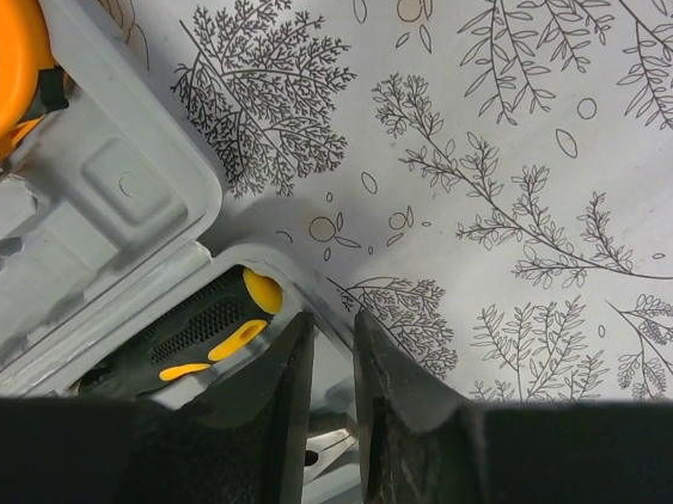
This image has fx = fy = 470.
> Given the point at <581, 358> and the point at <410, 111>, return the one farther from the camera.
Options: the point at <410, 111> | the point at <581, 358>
the point at <581, 358>
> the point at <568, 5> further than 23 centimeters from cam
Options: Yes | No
No
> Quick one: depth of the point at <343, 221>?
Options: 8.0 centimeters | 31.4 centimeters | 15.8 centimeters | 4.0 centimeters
15.8 centimeters
